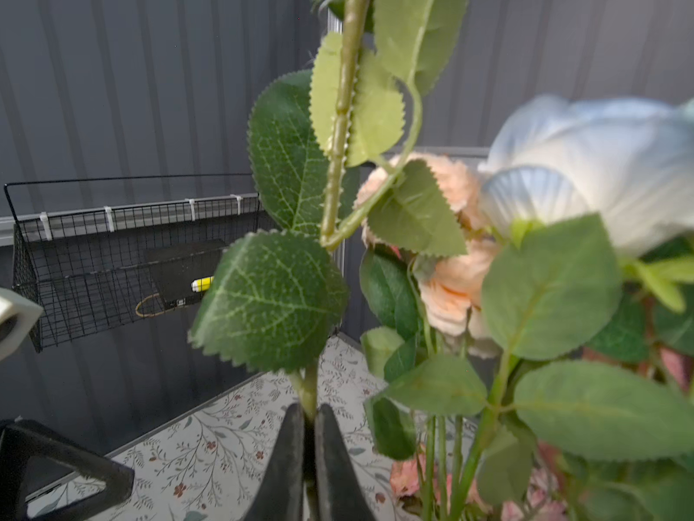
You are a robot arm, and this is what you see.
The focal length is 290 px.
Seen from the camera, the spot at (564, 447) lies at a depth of 125 mm.
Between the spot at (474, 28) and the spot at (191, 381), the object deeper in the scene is the spot at (191, 381).
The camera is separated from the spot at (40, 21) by 311 mm.
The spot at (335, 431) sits 79 mm from the camera.
